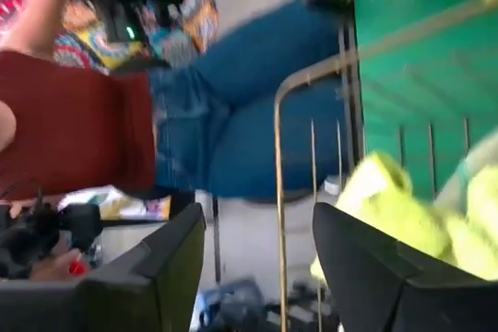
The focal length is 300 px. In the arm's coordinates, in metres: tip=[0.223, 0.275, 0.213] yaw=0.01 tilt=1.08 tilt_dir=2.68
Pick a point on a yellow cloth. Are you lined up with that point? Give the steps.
Yellow cloth: pixel (480, 241)
Spot straight below the gripper: (496, 199)
Offset right in the picture ≈ 0.019 m, ignoring height (the point only appears left of the landing spot because of the viewpoint)
Offset up in the picture ≈ -0.019 m
Picture right, in the arm's axes = (cos(yaw), sin(yaw)) = (cos(0.01), sin(0.01)) = (1.000, 0.010)
Picture up, in the arm's axes = (-sin(yaw), cos(yaw)) = (-0.010, 1.000)
Move = offset right × picture right + offset up × picture up = 0.019 × (1.000, 0.010) + (-0.019) × (-0.010, 1.000) = (0.019, -0.019) m
Goal = tip + move = (0.223, 0.275) + (0.019, -0.019) = (0.242, 0.256) m
Distance to move = √(0.019² + (-0.019)²) = 0.027 m
Lined up (within 0.02 m)? 0.027 ≥ 0.02, so no
